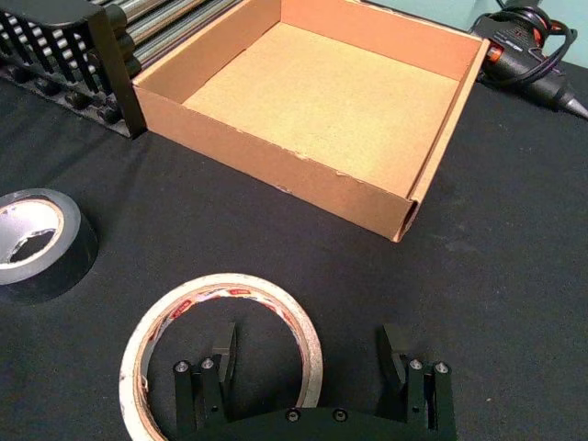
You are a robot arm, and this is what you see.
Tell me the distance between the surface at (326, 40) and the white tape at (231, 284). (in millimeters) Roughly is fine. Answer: ~269 mm.
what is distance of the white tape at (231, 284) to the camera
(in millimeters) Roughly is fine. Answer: ~192 mm.
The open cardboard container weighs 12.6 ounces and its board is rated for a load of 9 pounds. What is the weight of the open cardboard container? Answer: 12.6 ounces
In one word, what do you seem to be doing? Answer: Picking
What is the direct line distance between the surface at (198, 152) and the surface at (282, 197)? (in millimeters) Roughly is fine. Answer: ~71 mm.
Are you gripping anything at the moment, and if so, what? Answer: No, the fingers are open and nothing is gripped.
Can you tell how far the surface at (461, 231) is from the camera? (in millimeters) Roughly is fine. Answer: ~226 mm.
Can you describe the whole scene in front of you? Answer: I see a dark work surface with an open, empty cardboard tray and two rolls of tape, one pale and one dark grey. A black slotted rack with metal rods is at the upper left, and a black tool with a pointed tip and a coiled cord is at the upper right. My open black gripper fingers are at the bottom, by the pale roll.
